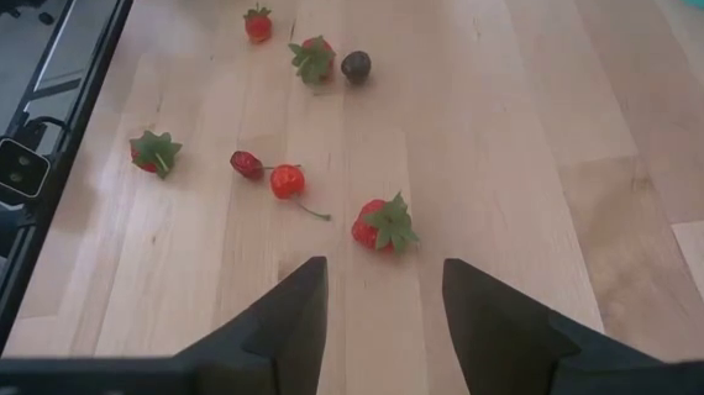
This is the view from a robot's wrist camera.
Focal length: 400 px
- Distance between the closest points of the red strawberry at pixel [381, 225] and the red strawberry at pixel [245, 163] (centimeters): 9.8
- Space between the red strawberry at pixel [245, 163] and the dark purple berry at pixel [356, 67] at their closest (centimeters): 9.7
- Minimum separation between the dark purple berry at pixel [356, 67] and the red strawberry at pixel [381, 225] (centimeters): 12.4
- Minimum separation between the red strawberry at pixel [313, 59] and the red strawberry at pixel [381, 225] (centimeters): 14.2
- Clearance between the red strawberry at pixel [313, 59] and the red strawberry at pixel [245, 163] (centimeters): 8.3
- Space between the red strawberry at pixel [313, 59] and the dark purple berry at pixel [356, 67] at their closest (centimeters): 1.5
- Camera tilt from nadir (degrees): 33
